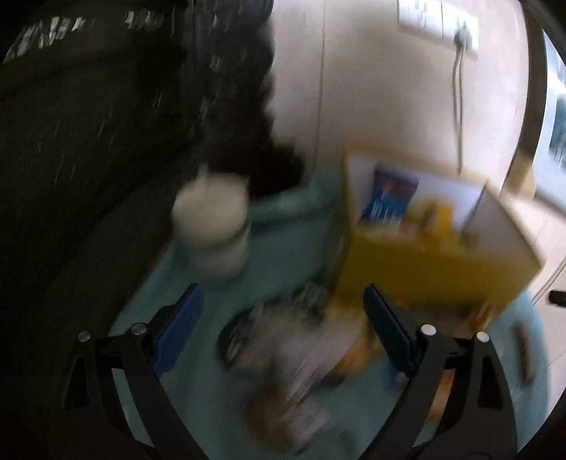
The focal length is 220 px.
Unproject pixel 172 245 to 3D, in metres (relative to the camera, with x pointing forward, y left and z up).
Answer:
(0.263, 0.145, -0.027)

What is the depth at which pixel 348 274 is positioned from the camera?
207 millimetres

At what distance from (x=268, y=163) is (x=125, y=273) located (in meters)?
0.279

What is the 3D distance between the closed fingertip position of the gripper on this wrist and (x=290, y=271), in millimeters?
158

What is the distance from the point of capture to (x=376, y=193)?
0.350 m

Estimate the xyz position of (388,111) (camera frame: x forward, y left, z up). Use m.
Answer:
(0.324, -0.193, 0.208)

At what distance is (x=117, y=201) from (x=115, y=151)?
0.060 m

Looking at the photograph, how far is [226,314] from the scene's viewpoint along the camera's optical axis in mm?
237

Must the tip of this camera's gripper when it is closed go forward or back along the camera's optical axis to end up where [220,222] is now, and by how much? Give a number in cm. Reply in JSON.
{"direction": "forward", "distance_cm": 7.2}

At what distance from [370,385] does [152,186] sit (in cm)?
36.2

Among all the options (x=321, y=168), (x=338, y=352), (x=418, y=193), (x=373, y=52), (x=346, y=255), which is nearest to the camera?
(x=338, y=352)

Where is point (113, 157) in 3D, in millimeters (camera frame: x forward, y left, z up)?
(191, 199, 80)

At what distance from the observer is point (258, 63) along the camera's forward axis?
0.257 metres

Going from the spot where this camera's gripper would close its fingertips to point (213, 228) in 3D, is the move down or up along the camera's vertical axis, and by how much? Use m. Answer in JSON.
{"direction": "up", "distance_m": 0.032}

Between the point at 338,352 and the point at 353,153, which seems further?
the point at 353,153

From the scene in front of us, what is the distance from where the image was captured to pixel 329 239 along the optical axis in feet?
1.070

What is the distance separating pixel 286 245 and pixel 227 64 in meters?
0.299

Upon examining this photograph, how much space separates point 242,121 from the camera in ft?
1.065

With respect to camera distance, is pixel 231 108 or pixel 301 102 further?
pixel 301 102

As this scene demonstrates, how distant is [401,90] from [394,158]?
0.132 meters

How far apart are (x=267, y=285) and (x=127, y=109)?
29.1 centimetres

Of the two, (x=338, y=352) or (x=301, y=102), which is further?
(x=301, y=102)

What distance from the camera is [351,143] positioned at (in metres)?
0.384

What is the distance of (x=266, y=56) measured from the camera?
24.9 centimetres

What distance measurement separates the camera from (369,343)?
0.186 metres

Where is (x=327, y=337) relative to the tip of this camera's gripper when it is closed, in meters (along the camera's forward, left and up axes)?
(0.034, -0.038, -0.060)

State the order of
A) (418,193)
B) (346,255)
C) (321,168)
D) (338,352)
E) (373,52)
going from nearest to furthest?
1. (338,352)
2. (346,255)
3. (373,52)
4. (418,193)
5. (321,168)
